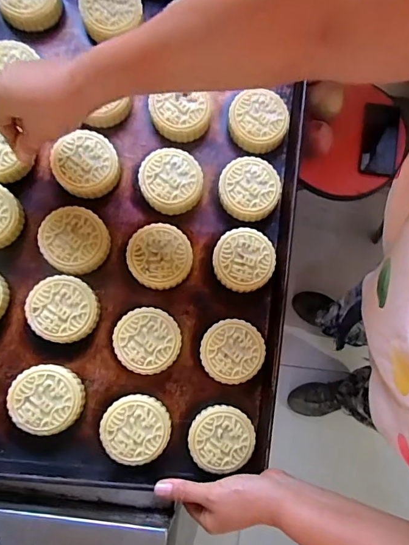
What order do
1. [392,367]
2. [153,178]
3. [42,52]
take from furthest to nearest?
[42,52] > [153,178] > [392,367]

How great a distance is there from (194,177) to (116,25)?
20.1cm

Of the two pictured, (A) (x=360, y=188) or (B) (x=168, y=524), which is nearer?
(B) (x=168, y=524)

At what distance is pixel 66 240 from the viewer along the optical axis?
484 mm

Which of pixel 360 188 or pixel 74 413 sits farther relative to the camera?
pixel 360 188

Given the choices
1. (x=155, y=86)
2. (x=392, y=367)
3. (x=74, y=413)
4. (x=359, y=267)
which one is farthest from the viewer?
(x=359, y=267)

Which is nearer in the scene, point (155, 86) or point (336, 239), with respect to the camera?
point (155, 86)

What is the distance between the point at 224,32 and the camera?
1.044ft

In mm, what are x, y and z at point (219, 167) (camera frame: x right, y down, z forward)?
(21, -127, 541)

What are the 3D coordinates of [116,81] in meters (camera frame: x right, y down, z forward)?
(-0.071, -0.155, 0.378)

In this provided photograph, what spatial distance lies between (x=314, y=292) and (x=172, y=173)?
0.914m

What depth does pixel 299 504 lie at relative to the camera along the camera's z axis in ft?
1.223

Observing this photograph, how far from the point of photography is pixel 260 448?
17.50 inches

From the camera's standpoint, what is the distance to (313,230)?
1.381 m

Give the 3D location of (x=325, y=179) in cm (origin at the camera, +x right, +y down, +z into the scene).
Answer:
(26.7, -20.0, 93.3)

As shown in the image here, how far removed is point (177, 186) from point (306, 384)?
3.133 ft

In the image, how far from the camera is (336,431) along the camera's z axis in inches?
48.84

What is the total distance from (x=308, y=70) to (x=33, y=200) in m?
0.344

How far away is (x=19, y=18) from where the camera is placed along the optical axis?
1.786 ft

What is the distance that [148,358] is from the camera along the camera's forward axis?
462 mm

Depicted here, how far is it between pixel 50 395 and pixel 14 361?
0.063m

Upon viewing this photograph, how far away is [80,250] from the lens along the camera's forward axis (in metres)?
0.482

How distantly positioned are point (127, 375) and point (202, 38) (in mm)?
335
